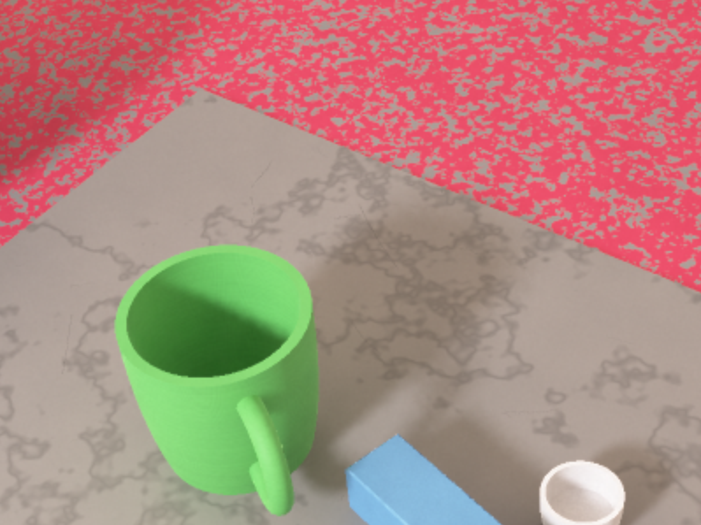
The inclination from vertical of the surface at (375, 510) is 1 degree.
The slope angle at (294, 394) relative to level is 88 degrees.
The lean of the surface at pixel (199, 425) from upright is 2 degrees.
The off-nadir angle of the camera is 47 degrees.
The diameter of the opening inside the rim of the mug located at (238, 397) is 0.067 m.
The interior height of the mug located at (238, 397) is 0.071 m.
